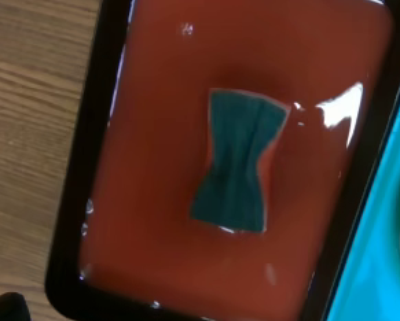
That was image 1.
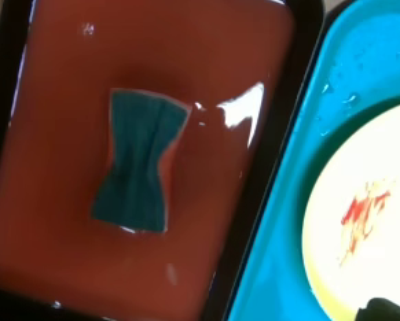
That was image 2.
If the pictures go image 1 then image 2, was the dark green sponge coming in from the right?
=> yes
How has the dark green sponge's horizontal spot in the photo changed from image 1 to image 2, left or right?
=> left
